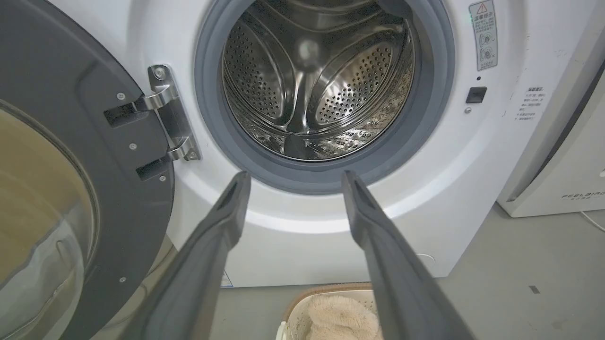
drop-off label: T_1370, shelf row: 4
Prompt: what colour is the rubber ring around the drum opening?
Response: the ring around the drum opening is grey.

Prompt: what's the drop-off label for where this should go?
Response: the drop-off label is T_1370.

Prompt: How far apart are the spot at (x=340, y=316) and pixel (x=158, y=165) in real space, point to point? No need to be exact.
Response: 374 mm

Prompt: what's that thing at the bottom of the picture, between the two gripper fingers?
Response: it's a basket or bin with some light beige, fluffy cloth in it.

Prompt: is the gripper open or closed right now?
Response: it's open

